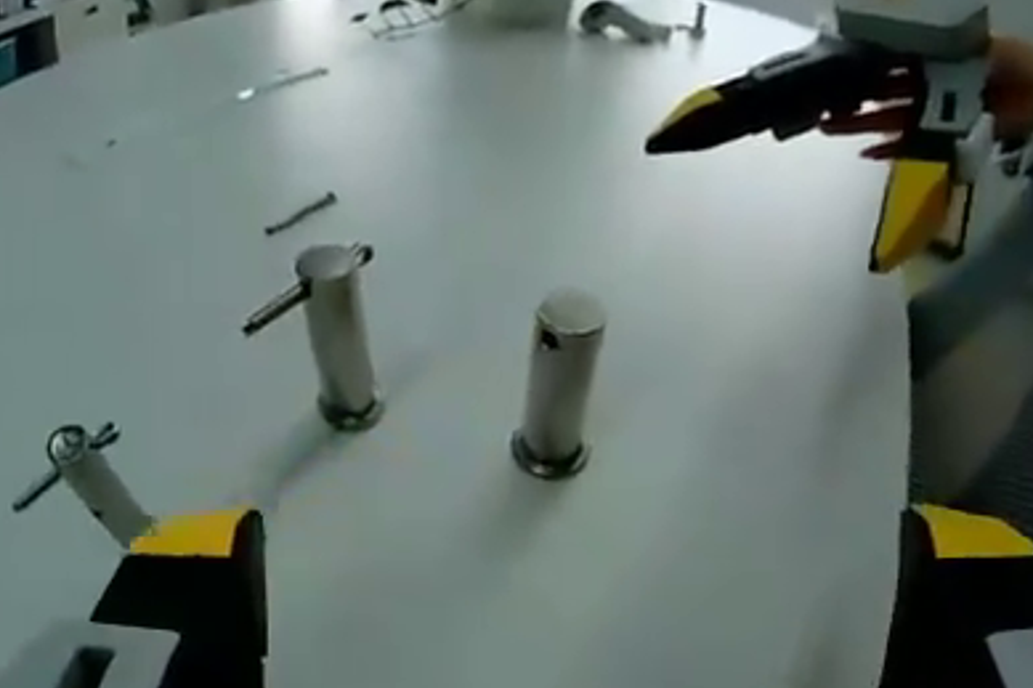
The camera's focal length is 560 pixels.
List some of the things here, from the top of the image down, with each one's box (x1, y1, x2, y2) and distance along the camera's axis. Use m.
- metal cylinder pin: [295, 244, 382, 430]; 0.153 m
- metal cylinder pin: [510, 290, 605, 481]; 0.177 m

